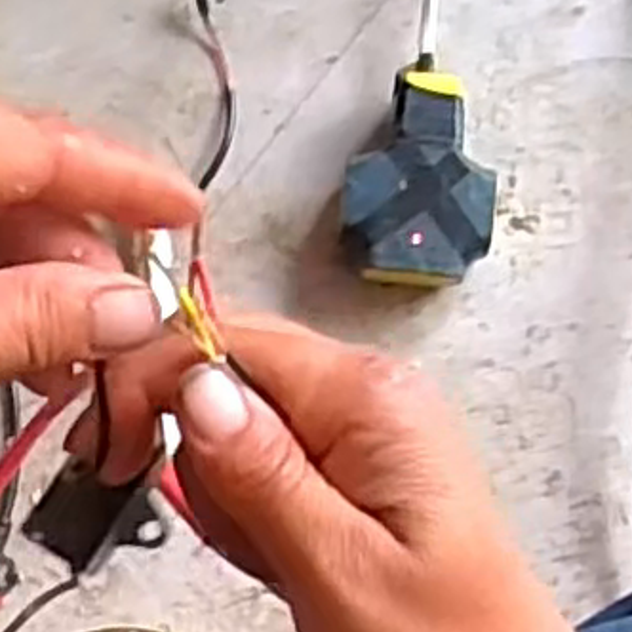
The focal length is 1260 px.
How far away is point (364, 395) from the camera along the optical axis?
26.4cm

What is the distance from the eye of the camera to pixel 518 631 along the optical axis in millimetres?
266

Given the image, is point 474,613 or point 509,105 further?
point 509,105

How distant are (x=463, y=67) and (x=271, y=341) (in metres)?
0.488

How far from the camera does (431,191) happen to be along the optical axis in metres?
0.664

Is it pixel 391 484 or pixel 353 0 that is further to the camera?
pixel 353 0

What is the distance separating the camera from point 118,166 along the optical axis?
25.6 centimetres

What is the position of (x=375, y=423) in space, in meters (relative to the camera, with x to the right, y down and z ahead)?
(0.012, 0.022, 0.262)

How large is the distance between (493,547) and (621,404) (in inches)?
17.28

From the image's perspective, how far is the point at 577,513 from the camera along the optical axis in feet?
2.224

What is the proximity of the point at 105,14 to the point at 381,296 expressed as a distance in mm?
224

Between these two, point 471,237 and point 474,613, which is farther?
point 471,237

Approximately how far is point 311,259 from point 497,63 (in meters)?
0.161

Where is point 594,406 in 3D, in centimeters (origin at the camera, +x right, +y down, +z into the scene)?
(15.1, 4.9, 68.8)

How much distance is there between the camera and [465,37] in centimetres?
72.8

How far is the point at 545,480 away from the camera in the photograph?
0.680m

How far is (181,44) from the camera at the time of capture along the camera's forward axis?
2.359 ft

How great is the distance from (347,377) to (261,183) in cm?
44.5

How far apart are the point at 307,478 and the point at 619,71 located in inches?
20.75

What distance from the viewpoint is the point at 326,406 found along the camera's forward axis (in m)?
0.264

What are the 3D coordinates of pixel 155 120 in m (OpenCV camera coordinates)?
(-0.089, -0.108, 0.702)
